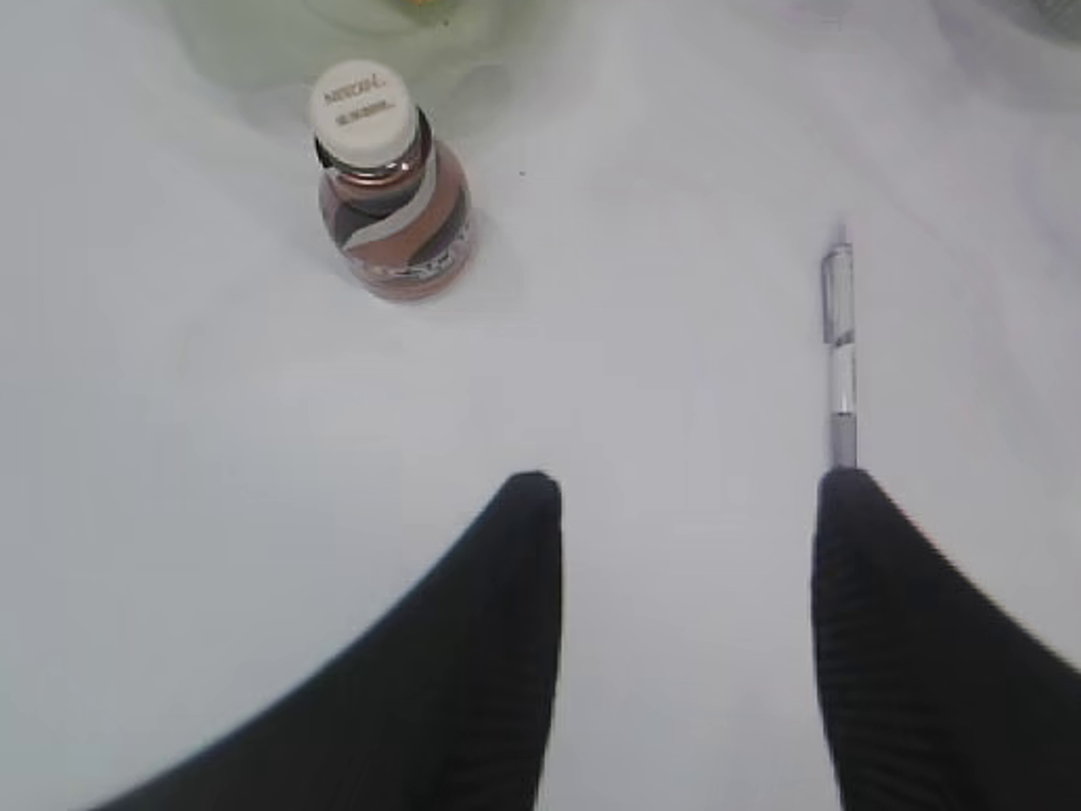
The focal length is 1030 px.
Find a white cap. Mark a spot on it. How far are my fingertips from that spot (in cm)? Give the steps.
Where the fingertips would meet: at (691, 545), depth ~ 12.0 cm
White cap: at (361, 110), depth ~ 32.5 cm
Ahead = object depth - fingertip depth = 32.5 - 12.0 = 20.5 cm
Right of the fingertips ~ -10.0 cm
Down from the fingertips ~ -8.3 cm
Total distance = sqrt(ahead**2 + right**2 + down**2) = sqrt(20.5**2 + (-10.0)**2 + (-8.3)**2) = 24.3 cm
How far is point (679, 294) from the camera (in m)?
0.496
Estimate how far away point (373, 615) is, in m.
0.441
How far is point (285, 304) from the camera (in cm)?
46.7
